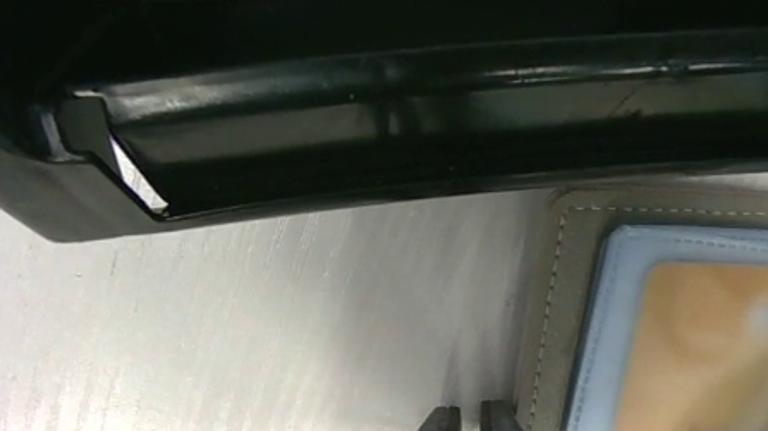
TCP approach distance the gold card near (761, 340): 1.0 centimetres
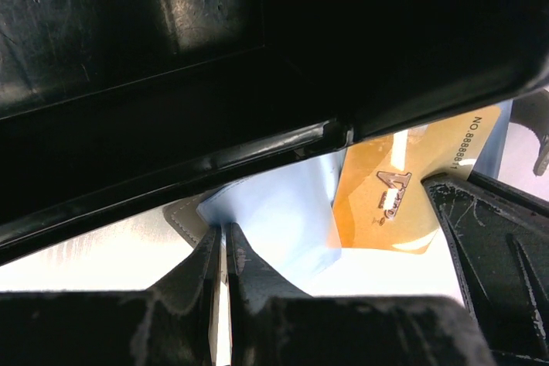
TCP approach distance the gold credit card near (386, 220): 0.6 centimetres
